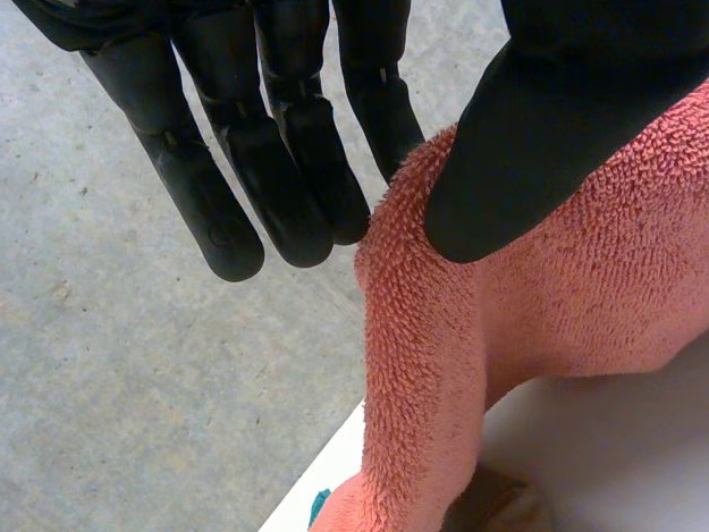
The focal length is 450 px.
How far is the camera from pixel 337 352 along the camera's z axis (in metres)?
0.67

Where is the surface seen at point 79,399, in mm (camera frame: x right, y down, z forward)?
(-354, 173, 567)

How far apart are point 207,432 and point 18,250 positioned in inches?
13.45

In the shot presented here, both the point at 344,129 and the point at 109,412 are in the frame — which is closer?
the point at 109,412

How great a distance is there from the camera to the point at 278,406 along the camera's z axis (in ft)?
2.09

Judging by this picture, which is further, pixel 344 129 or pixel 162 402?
pixel 344 129

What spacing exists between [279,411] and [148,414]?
175 mm

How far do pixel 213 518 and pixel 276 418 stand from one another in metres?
0.15

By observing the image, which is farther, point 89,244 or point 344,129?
point 344,129

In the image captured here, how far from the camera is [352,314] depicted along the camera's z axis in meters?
0.69

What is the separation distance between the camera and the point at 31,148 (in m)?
0.59

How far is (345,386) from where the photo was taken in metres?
0.67

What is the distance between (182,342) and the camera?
610 millimetres

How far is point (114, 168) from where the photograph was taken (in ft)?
2.01

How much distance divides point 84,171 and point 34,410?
12.41 inches

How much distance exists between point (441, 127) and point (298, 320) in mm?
411

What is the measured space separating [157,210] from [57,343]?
0.702 ft

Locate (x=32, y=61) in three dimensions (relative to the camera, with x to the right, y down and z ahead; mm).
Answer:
(-438, -278, 602)

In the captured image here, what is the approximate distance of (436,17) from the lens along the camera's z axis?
2.609 ft

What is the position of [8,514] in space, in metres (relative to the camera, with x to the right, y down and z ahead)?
(-0.417, 0.300, 0.532)

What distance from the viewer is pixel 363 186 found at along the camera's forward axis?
717 mm
